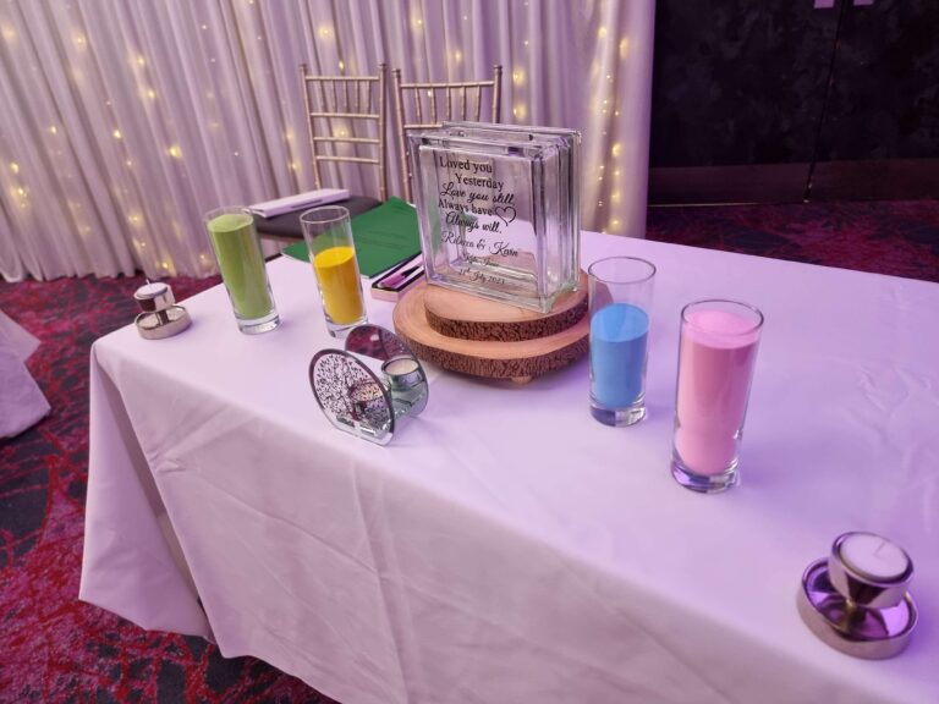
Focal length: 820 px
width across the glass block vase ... 186 millimeters
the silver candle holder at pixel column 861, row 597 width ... 65 millimeters
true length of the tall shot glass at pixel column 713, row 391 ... 132 millimeters
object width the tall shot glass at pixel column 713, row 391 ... 48 millimeters
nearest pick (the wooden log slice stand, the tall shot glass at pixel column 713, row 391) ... the tall shot glass
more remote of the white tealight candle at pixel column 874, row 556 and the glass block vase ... the glass block vase
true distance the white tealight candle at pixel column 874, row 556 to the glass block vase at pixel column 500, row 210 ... 412 millimeters
